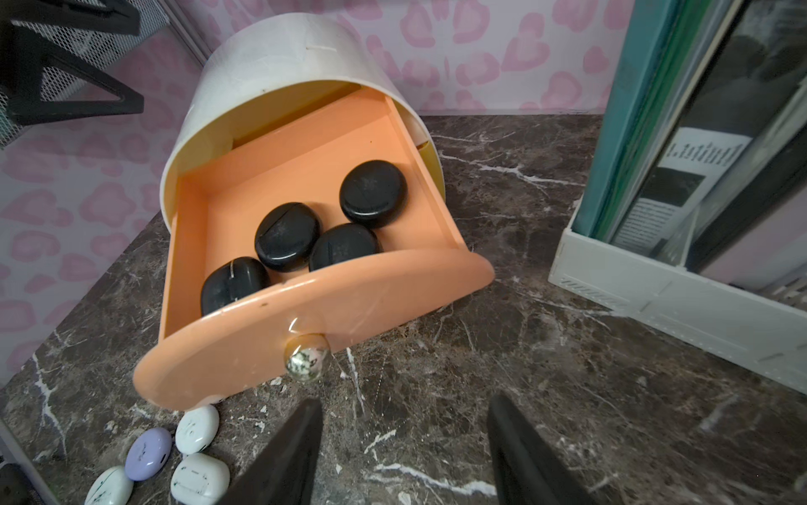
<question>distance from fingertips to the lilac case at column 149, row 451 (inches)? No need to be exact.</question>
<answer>About 16 inches.</answer>
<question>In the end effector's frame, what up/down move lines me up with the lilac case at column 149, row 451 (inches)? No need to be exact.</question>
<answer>Down by 10 inches.</answer>
